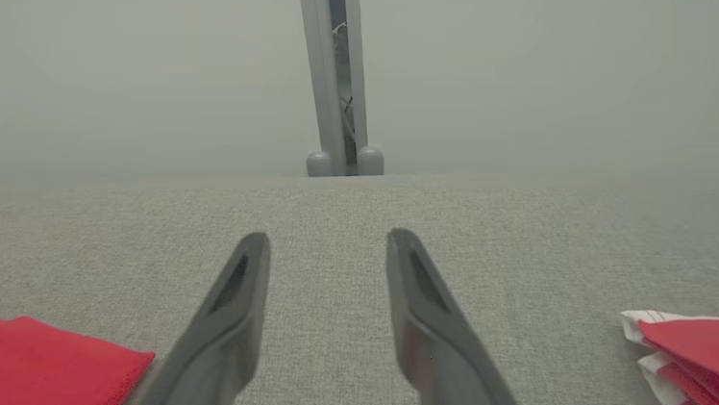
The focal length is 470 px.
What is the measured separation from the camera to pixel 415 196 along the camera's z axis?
1.250 feet

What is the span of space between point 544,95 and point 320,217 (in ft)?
1.400

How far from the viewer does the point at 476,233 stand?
1.093 feet

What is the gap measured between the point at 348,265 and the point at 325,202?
86mm

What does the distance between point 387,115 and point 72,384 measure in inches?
21.39

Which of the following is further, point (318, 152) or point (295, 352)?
point (318, 152)

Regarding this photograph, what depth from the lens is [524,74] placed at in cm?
63.1

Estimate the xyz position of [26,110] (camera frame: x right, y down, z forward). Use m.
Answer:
(-0.507, -0.141, 0.673)

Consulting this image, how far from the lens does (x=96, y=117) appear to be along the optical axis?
681mm

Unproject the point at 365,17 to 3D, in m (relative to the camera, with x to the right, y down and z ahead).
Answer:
(0.006, -0.235, 0.603)

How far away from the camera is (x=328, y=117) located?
0.683m

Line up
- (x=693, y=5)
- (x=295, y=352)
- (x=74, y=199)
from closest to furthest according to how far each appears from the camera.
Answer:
(x=295, y=352), (x=74, y=199), (x=693, y=5)

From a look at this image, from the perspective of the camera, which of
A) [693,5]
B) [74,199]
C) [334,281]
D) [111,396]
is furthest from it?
[693,5]

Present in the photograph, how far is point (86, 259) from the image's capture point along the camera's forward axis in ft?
1.063

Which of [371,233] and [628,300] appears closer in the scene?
[628,300]

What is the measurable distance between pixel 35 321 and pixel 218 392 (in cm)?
23.3

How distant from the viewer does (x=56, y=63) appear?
25.00 inches

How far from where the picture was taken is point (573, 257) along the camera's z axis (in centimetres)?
30.9

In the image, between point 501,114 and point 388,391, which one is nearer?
point 388,391

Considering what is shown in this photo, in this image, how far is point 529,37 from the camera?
604mm

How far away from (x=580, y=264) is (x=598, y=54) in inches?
16.31

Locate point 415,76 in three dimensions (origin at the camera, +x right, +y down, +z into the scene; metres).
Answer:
(0.074, -0.169, 0.642)

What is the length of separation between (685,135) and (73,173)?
91.4cm
